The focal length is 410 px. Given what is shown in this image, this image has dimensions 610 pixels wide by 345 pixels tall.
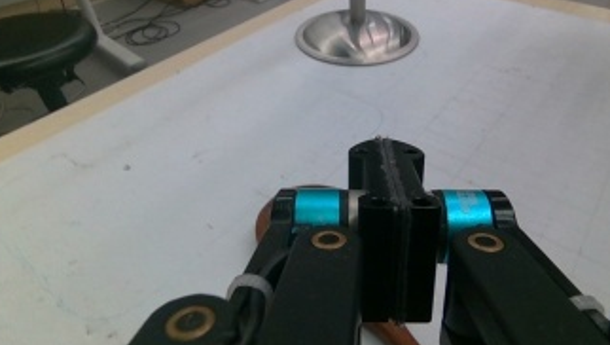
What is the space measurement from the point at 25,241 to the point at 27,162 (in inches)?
3.79

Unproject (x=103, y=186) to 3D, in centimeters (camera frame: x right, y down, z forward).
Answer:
(-15.3, 1.0, 32.8)

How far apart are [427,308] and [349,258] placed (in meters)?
0.03

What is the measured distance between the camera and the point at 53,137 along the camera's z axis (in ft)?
1.26

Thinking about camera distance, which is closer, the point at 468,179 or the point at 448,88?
the point at 468,179

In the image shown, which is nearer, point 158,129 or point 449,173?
point 449,173

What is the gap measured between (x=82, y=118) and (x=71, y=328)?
0.23 m

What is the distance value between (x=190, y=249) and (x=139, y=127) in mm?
159

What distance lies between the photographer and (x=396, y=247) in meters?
0.08

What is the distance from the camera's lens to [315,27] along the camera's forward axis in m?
0.50

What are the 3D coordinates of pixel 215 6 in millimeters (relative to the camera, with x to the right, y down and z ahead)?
(-476, -887, 2197)

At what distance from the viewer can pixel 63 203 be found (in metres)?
0.32

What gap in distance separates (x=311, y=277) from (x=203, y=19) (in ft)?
7.26

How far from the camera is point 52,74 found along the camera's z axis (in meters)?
0.98

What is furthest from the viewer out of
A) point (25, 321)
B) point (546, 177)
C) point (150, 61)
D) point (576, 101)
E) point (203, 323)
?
point (150, 61)

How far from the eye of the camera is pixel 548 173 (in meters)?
0.30

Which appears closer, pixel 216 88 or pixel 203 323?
pixel 203 323

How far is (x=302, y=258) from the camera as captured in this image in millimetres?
66

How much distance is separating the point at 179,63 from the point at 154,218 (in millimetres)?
240

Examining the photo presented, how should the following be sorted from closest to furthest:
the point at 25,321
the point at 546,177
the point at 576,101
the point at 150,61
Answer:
the point at 25,321
the point at 546,177
the point at 576,101
the point at 150,61

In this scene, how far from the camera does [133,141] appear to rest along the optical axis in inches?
14.49

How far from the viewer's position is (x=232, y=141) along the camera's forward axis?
1.172ft

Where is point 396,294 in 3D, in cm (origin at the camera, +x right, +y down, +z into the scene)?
(1.8, 2.4, 8.0)
